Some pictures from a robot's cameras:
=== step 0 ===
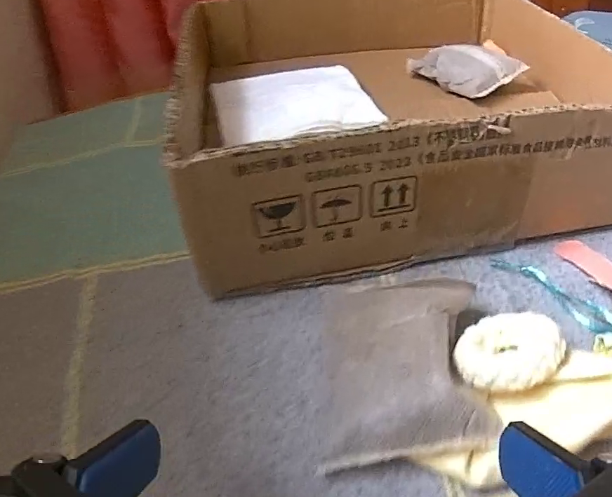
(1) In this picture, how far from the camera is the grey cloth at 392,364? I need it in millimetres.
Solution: 182 millimeters
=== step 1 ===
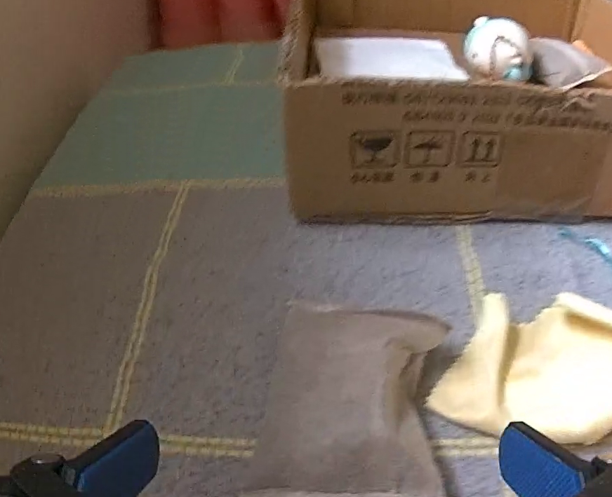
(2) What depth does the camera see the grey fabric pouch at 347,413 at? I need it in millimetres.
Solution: 162 millimeters
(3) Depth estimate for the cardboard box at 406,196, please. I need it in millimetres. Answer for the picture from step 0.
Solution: 217 millimeters
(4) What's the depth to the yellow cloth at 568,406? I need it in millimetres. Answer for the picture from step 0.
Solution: 155 millimeters
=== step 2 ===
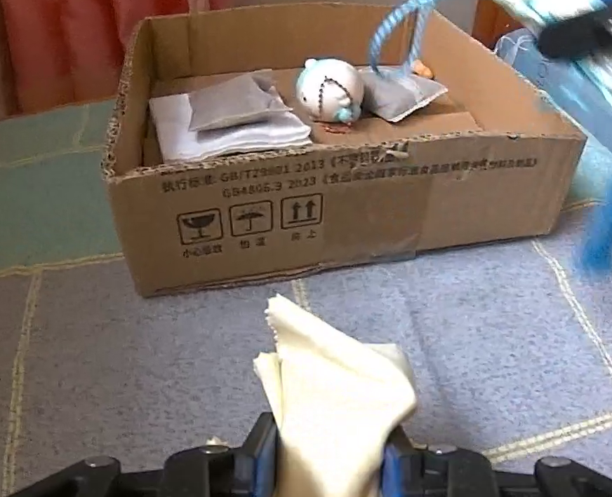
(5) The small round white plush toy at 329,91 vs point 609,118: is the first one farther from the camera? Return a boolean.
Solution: false
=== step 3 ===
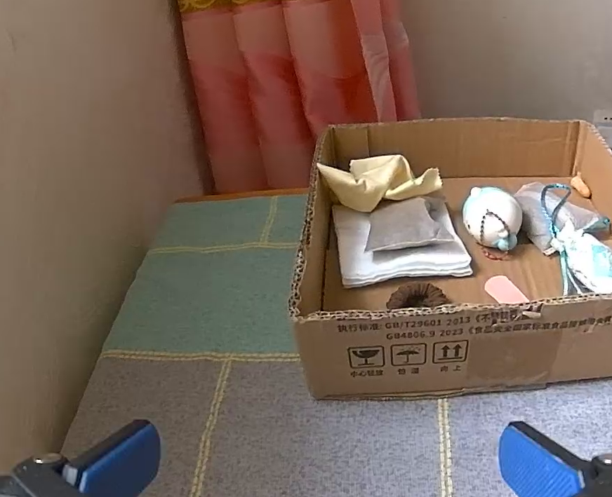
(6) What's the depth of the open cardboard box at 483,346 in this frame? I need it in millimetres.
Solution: 282 millimeters
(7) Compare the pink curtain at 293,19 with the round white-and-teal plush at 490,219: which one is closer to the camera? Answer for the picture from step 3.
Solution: the round white-and-teal plush
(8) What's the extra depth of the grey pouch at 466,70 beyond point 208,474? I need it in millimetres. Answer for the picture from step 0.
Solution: 150 millimeters
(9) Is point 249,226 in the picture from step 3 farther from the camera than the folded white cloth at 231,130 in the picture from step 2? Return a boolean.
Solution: true
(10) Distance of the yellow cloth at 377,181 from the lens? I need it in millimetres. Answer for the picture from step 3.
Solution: 415 millimeters
